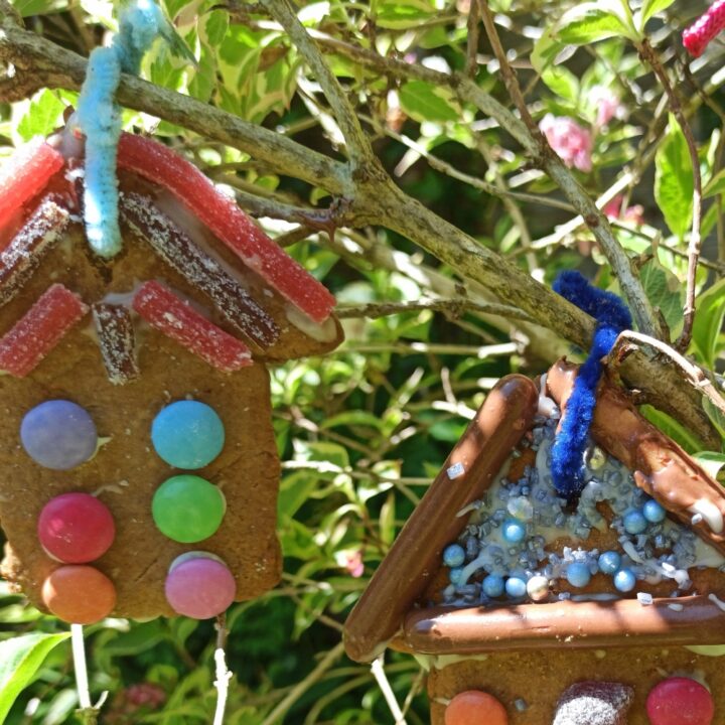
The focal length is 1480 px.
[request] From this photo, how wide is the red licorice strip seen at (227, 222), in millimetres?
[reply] Probably around 7 mm.
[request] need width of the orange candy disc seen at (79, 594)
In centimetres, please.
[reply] Looks like 1.6 cm.
